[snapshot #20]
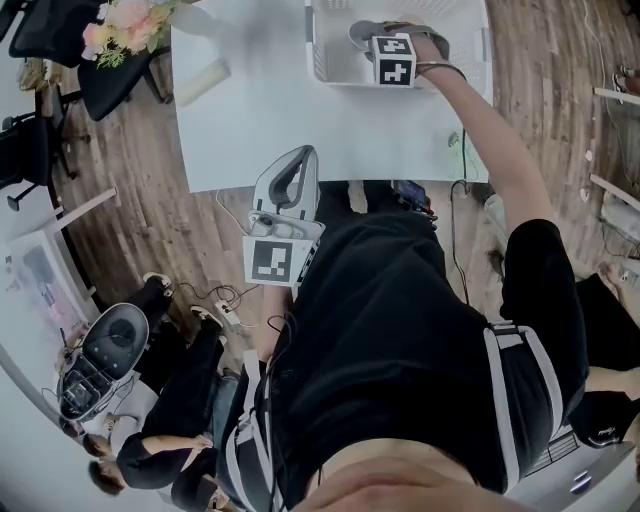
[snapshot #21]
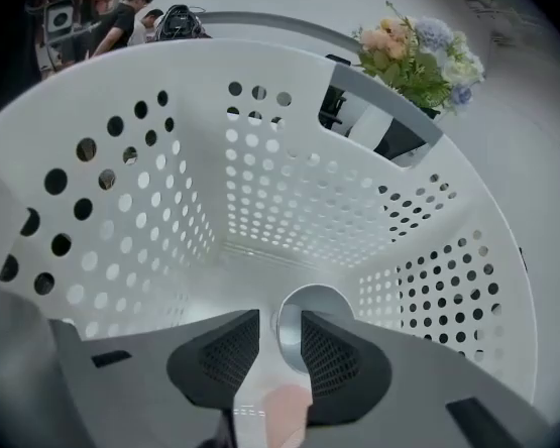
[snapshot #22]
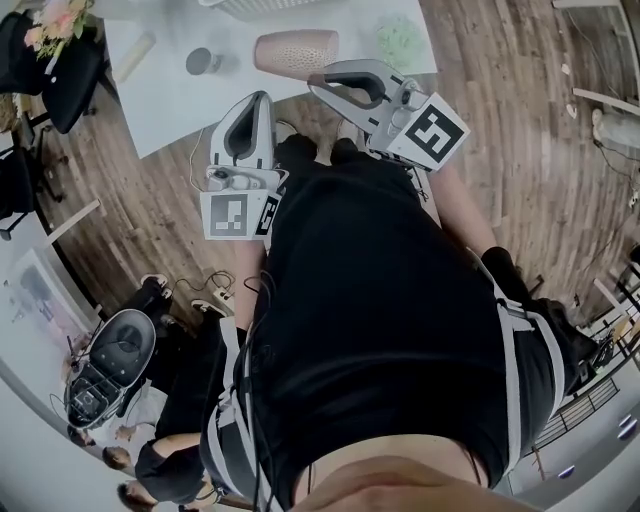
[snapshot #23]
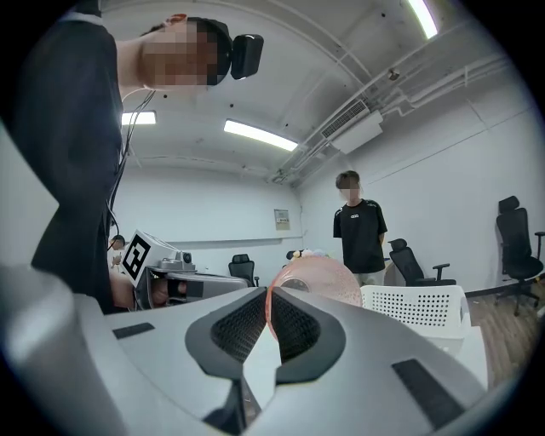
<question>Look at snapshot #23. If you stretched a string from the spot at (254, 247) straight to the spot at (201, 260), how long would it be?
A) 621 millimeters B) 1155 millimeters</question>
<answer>B</answer>
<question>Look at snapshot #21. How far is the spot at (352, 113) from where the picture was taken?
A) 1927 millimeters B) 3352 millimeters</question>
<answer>A</answer>
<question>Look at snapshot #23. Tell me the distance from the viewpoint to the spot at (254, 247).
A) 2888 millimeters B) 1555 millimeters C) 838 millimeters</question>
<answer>A</answer>
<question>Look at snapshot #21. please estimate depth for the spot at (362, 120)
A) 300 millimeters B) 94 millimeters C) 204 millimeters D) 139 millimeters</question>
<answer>A</answer>
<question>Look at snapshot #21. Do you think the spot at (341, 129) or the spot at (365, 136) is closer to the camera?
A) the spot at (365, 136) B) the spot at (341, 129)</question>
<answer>A</answer>
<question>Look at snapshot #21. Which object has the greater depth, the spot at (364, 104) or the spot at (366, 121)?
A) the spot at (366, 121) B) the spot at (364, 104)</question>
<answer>B</answer>
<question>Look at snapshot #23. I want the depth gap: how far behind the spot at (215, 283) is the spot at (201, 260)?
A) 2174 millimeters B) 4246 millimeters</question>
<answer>A</answer>
